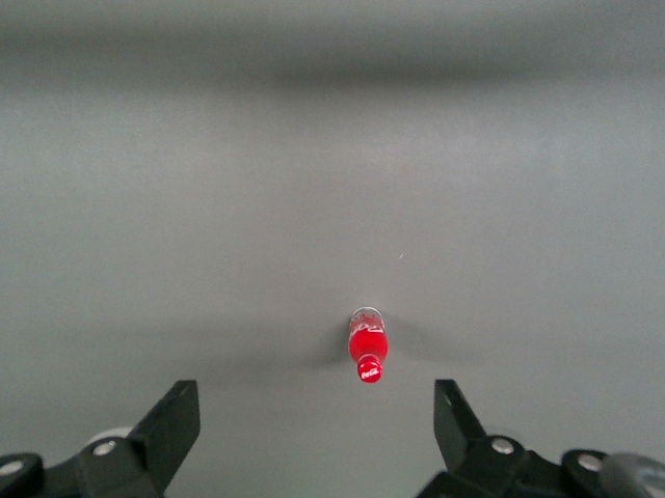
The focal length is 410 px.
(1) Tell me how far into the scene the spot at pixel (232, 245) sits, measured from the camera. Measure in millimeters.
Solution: 625
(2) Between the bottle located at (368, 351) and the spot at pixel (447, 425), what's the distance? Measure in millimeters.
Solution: 421
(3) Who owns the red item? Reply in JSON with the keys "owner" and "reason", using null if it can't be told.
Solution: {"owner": null, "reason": "The photo does not show who owns it."}
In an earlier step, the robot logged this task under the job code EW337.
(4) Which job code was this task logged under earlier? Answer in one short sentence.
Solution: The task was logged under job code EW337.
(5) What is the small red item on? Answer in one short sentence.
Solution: The small red item is on a plain grey surface.
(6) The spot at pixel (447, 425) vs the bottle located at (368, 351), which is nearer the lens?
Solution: spot at pixel (447, 425)
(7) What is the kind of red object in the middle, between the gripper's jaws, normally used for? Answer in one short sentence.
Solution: It is a bottle, normally used for holding a drink.
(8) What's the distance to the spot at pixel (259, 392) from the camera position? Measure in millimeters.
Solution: 658
